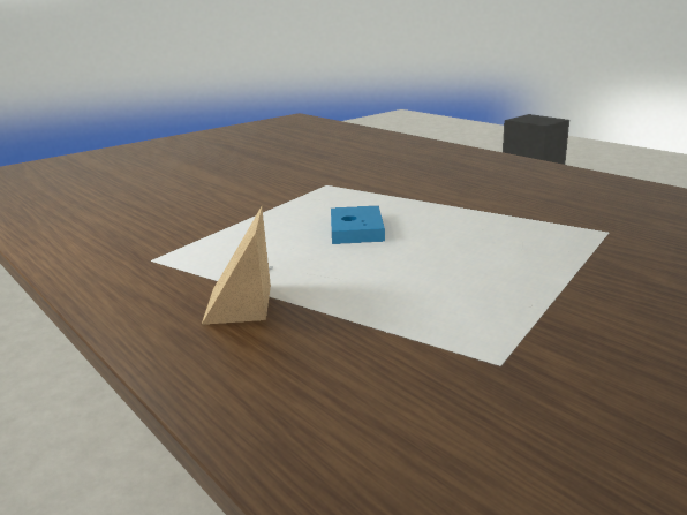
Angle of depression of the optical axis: 23 deg
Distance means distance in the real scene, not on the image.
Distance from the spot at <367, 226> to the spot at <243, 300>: 0.27 m
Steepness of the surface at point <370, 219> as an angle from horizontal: 0 deg
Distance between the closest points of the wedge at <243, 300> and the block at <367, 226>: 0.15 m
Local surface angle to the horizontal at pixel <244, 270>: 90 deg
